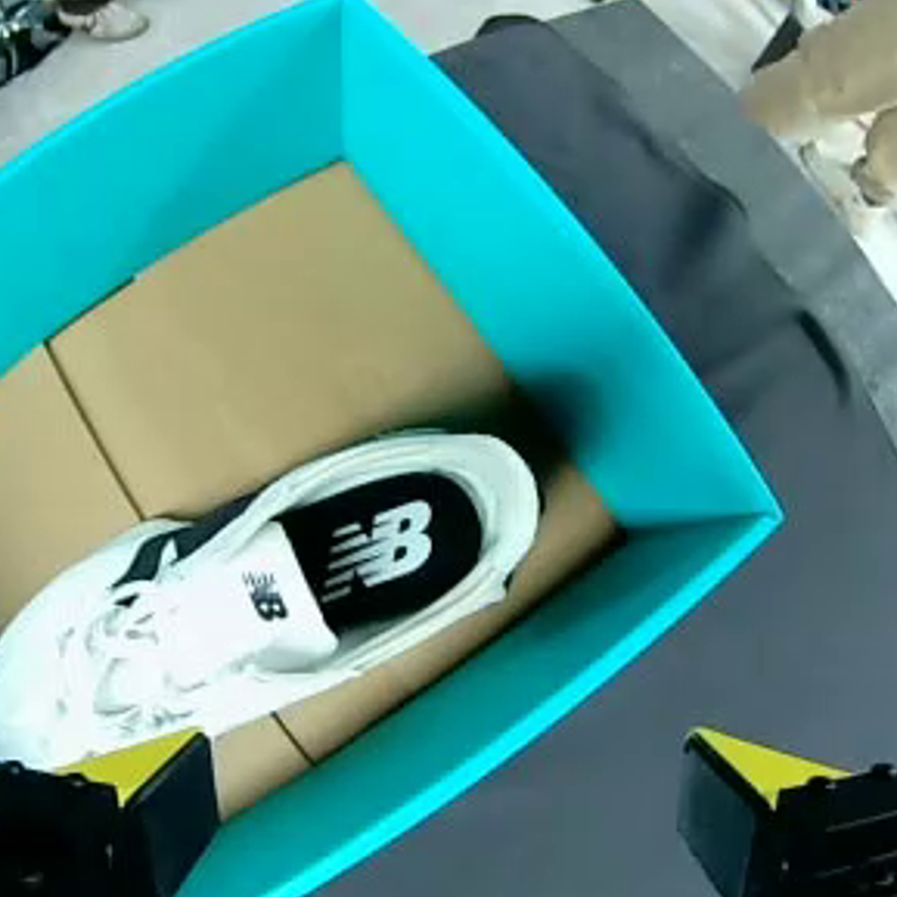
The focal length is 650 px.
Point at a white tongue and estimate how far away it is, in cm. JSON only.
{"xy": [249, 606], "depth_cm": 23.1}
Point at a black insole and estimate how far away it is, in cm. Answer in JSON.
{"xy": [386, 544], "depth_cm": 29.1}
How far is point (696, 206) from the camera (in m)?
0.389
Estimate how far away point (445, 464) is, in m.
0.249
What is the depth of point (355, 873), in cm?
31.9
